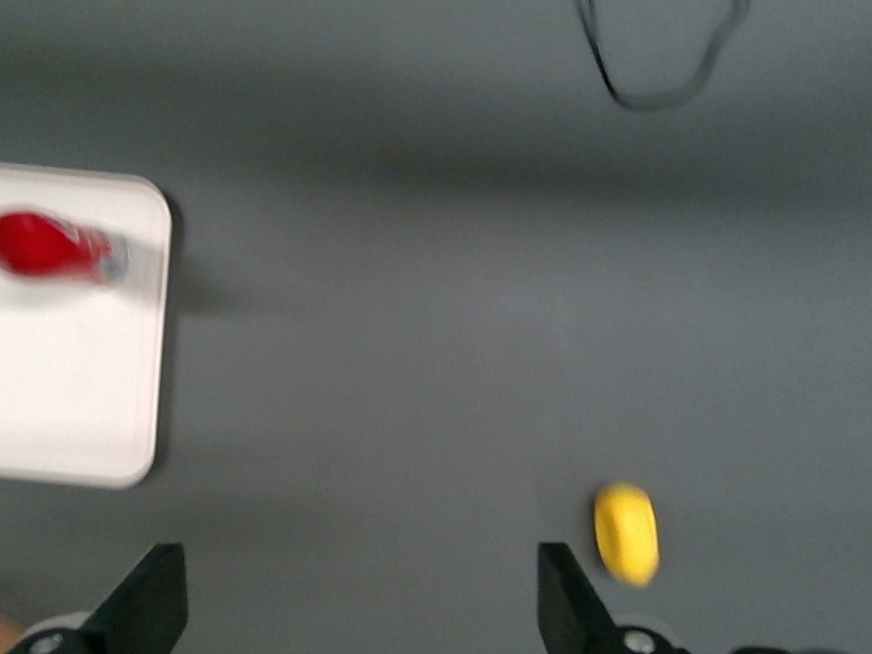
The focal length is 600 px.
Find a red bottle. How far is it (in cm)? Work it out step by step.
Position in the image: (33, 245)
Edges: (22, 274), (28, 212)
Apparent span = sqrt((28 - 22)^2 + (274 - 212)^2) = 62 px
True span ≈ 4.2 cm
Depth = focal length * true span / apparent span = 600 * 4.2 / 62 = 40.6 cm
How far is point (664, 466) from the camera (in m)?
0.551
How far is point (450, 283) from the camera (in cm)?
53.3
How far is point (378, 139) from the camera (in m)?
0.522
